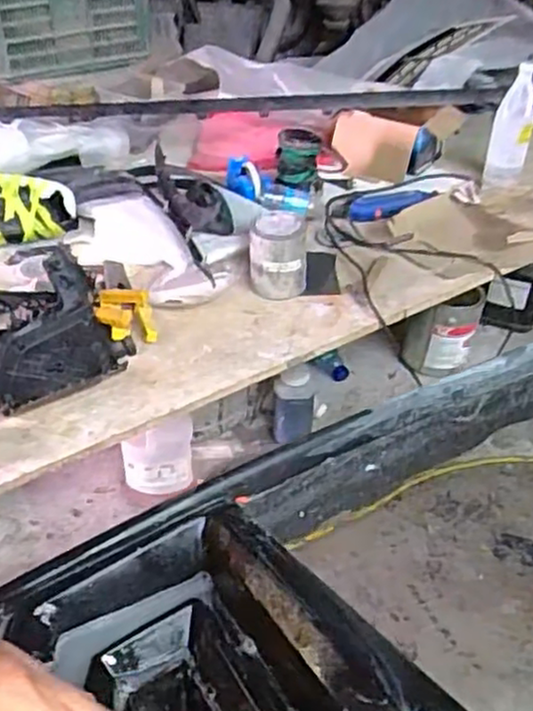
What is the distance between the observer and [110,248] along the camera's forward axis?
4.893 ft

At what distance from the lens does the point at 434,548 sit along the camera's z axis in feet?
4.617

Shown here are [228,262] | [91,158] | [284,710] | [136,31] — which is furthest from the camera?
[136,31]

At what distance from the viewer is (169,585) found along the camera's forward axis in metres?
0.370

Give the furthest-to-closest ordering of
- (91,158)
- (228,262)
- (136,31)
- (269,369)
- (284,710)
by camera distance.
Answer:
(136,31), (91,158), (228,262), (269,369), (284,710)

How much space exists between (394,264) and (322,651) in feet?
3.999

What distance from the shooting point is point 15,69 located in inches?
82.82

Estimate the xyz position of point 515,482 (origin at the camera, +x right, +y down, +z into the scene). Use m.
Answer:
(0.543, 0.280, 1.562)

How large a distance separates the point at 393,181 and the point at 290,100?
12.58 inches

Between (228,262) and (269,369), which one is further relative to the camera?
(228,262)

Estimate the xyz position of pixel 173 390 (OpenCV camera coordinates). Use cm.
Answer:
(-15.5, 5.8, 116.1)

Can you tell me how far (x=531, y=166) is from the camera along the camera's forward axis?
5.833ft

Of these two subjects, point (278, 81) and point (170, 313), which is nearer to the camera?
point (170, 313)

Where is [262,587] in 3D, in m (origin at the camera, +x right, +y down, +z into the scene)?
(-0.002, 0.111, 0.331)

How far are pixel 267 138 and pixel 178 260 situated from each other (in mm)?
628

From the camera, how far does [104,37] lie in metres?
2.184

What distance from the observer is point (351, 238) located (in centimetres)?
154.8

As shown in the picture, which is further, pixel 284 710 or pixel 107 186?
pixel 107 186

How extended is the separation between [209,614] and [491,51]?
2115mm

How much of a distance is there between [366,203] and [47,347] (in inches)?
30.92

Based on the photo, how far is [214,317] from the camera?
130.6cm

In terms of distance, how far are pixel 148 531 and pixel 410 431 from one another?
243 millimetres

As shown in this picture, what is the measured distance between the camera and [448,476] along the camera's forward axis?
5.221 feet
